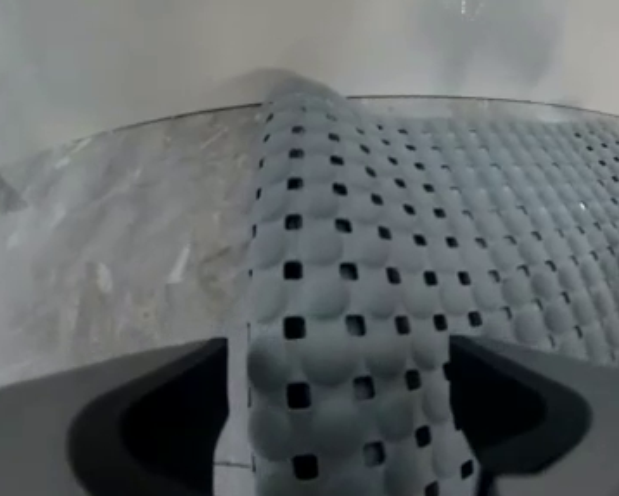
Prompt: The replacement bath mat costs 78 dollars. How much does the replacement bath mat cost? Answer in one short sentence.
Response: The replacement bath mat costs 78 dollars.

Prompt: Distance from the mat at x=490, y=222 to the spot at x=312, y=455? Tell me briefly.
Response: It comes to 15.8 centimeters.

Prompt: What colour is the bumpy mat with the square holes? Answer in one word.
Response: Grey

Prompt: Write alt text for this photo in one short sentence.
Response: A gripper reaches towards a raised fold in a bumpy mat with rows of square holes.

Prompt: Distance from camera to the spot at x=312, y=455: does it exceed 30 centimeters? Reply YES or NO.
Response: NO

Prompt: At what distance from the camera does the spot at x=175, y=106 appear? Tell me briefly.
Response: Looks like 29.6 centimeters.

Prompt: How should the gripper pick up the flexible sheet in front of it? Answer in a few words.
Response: Pinch the raised fold gently

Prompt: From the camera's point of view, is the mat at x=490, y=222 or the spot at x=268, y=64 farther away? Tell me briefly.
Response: The spot at x=268, y=64 sits farther back.

